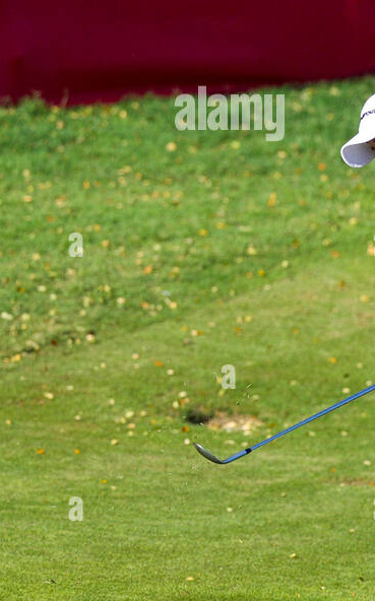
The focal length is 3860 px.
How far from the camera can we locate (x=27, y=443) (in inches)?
853

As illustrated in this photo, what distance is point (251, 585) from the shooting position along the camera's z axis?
16396mm

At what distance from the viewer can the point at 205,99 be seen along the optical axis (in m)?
33.2

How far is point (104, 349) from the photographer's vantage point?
24.7m

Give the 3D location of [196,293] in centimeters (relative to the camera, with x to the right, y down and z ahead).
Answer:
(6, -5, 2653)

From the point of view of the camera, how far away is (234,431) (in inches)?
865

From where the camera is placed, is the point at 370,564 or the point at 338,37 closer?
the point at 370,564

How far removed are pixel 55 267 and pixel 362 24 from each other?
8202 millimetres

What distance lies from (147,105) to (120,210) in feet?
13.4

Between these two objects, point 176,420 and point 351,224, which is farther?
point 351,224

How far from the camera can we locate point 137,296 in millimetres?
26256

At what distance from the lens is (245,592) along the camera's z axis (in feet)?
52.9

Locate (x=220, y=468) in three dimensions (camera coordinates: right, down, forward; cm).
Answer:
(17, 90, 2080)

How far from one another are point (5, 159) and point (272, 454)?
9547 millimetres

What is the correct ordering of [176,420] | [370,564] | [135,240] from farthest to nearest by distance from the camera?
1. [135,240]
2. [176,420]
3. [370,564]

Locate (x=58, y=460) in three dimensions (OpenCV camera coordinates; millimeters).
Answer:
(-702, 870, 21085)

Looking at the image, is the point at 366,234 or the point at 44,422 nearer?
the point at 44,422

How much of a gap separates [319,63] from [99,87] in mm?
2248

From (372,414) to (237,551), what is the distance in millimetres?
5073

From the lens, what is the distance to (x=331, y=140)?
32024mm

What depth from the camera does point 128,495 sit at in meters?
19.8

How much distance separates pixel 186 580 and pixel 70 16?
16.2 meters

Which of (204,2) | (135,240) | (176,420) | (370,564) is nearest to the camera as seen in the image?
(370,564)
